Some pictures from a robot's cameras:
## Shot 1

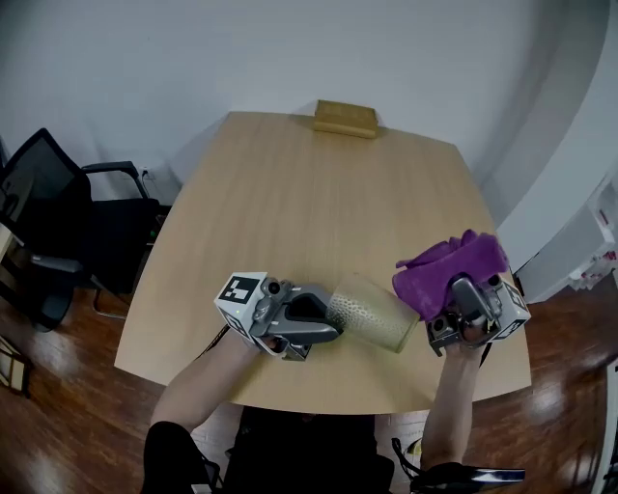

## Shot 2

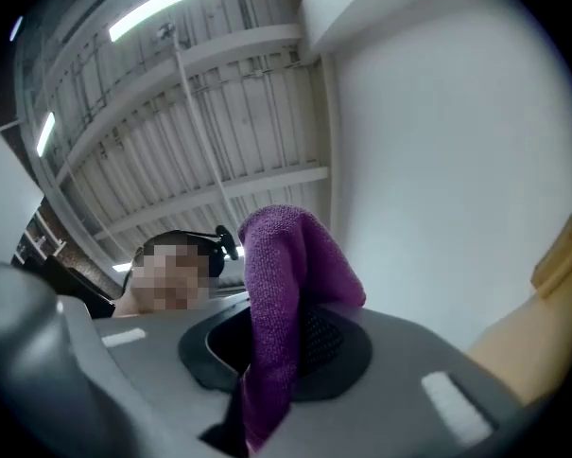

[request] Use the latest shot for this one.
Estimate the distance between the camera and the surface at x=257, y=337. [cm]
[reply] 6.6 cm.
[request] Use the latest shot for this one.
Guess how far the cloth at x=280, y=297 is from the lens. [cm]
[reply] 6.8 cm.
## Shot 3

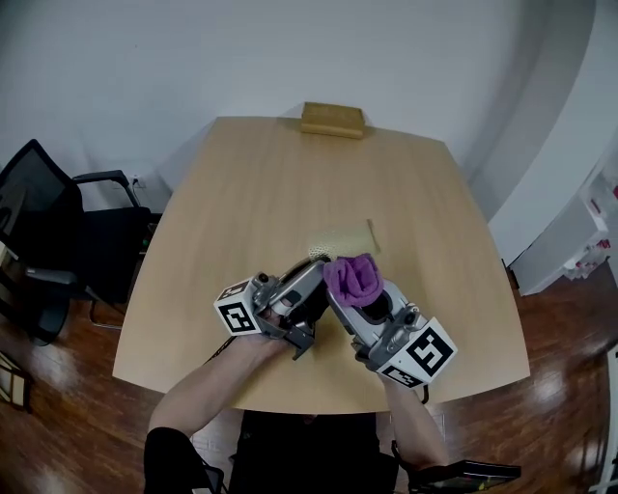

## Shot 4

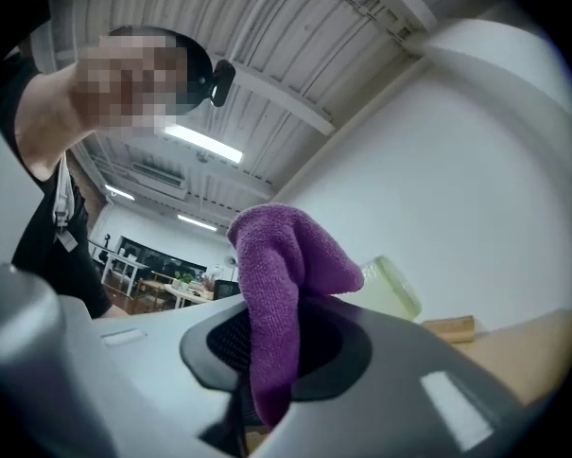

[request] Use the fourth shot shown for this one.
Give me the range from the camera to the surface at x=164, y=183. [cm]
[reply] 246.0 cm.
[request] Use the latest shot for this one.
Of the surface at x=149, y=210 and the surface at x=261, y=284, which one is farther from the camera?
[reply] The surface at x=149, y=210.
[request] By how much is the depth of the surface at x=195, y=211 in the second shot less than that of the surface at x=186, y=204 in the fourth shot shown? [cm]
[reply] 136.6 cm.
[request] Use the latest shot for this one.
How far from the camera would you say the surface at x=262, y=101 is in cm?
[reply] 130.1 cm.
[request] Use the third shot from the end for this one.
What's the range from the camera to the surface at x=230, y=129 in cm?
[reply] 133.5 cm.
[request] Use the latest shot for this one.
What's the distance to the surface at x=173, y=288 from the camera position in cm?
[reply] 128.0 cm.
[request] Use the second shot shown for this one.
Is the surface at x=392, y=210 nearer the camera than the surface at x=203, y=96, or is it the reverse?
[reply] The surface at x=392, y=210.
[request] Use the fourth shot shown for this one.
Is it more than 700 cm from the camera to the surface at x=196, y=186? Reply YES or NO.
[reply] NO.
